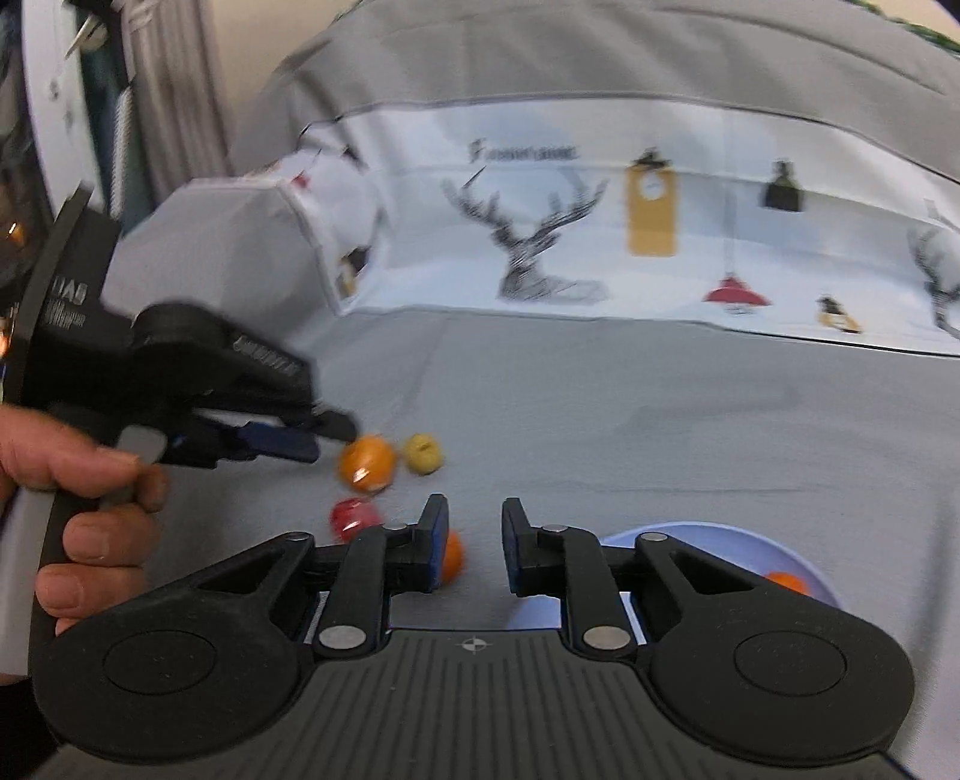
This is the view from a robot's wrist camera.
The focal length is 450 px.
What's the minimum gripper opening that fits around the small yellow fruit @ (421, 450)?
2.5 cm.

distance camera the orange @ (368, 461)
28.2 cm.

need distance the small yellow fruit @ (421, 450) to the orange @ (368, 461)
3.7 cm.

